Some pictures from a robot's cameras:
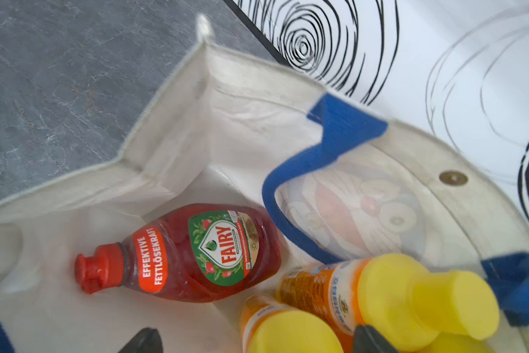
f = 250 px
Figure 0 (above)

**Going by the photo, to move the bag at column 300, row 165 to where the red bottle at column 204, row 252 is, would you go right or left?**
left

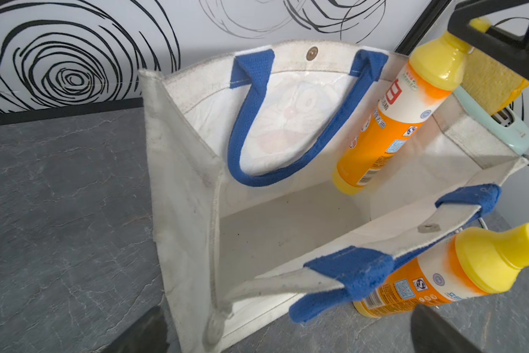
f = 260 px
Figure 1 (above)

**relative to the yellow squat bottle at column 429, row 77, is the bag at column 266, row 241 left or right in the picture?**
left

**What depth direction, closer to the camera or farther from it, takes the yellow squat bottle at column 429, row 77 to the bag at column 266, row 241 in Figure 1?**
farther

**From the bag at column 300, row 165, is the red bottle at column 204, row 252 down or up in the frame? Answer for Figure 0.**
down

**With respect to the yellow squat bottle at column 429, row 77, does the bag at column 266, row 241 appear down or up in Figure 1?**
down

